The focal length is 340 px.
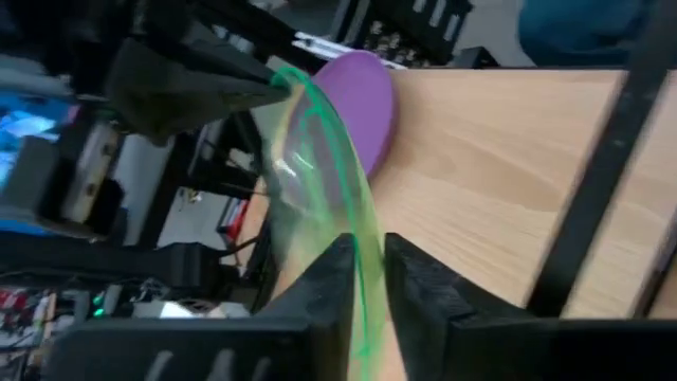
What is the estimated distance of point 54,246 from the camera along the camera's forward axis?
0.395m

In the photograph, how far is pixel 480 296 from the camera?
66 mm

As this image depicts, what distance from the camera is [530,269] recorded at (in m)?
0.228

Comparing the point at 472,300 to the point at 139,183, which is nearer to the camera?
the point at 472,300

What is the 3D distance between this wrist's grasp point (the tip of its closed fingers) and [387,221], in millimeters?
229

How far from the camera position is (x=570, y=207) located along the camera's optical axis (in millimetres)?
104

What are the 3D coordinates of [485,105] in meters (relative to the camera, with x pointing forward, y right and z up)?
(0.284, 0.120, 0.074)

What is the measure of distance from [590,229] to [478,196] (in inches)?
6.83

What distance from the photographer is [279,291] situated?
520mm

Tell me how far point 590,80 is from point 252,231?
530 millimetres

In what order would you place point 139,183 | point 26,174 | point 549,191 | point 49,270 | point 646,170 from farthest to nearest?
point 139,183, point 49,270, point 549,191, point 646,170, point 26,174

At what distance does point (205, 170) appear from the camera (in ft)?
2.543

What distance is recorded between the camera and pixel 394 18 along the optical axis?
52.9 cm

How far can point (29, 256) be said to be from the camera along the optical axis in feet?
1.235

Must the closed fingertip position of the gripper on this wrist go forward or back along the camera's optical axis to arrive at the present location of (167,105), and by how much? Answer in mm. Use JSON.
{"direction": "forward", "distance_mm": 61}

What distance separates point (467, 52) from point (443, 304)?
36.5 cm

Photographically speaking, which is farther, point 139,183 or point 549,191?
point 139,183

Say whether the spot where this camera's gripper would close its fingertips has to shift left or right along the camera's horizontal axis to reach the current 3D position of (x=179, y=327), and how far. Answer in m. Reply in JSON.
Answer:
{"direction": "left", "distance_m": 0.027}

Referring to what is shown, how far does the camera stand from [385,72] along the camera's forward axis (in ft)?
1.132

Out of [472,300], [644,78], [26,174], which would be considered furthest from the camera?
[26,174]

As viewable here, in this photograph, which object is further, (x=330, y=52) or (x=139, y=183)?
(x=139, y=183)

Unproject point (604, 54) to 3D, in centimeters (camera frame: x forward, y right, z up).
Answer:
(49.2, 38.2, 20.2)

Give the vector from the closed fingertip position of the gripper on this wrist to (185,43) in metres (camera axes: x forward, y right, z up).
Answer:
(0.057, -0.086, 0.093)

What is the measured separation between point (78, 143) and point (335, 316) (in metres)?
0.162

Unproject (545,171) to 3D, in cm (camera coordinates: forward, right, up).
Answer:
(23.6, 14.1, 1.5)

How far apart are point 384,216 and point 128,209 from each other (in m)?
0.724
